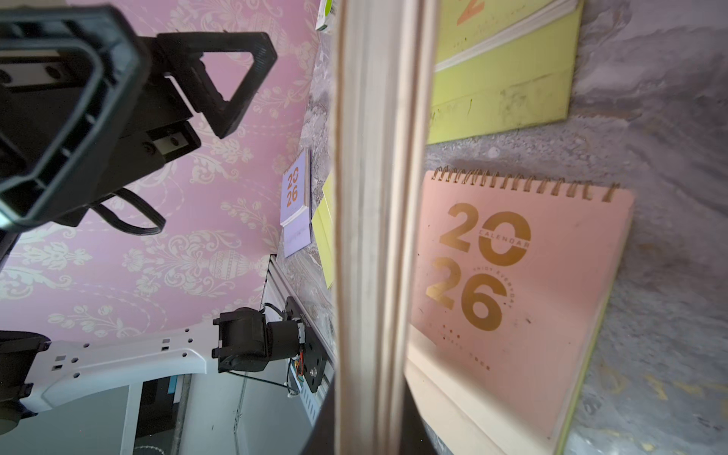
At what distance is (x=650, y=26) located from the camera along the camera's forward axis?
0.515 feet

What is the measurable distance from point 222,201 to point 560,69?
694mm

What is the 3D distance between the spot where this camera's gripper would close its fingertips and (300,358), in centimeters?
43.4

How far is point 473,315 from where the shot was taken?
0.615 ft

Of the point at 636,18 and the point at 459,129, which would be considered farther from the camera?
the point at 459,129

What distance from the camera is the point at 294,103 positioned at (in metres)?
0.69

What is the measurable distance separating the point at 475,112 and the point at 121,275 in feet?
2.54

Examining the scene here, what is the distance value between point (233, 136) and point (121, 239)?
32.7cm

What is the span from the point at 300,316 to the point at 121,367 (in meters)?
0.26

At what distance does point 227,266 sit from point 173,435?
0.57m

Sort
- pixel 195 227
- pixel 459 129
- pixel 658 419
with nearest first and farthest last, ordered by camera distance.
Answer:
pixel 658 419, pixel 459 129, pixel 195 227

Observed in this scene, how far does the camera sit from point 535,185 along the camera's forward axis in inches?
6.81

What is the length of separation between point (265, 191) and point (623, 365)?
0.72 metres

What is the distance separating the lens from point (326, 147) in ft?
1.72

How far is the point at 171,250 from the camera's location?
625 millimetres

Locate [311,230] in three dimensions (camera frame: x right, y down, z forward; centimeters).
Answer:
(-10.9, 1.4, 53.1)

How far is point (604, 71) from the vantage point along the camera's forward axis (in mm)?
172

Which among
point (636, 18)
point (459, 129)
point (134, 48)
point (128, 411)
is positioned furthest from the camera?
point (128, 411)

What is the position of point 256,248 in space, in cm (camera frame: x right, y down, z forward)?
(-30.7, 6.7, 73.1)

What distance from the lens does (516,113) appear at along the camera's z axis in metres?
0.21

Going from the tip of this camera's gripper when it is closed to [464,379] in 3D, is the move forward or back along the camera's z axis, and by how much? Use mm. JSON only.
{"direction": "forward", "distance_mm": 91}

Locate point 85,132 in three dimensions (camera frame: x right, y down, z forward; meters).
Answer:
(-0.100, -0.030, 0.092)

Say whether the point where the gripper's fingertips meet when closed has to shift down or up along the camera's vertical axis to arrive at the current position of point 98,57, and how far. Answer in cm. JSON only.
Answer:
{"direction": "up", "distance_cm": 10.0}

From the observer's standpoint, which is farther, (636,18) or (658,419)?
(636,18)

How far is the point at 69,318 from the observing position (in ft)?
1.82

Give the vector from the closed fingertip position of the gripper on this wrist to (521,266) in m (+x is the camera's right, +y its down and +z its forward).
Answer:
(0.103, -0.024, 0.073)

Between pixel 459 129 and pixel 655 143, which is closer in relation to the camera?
pixel 655 143
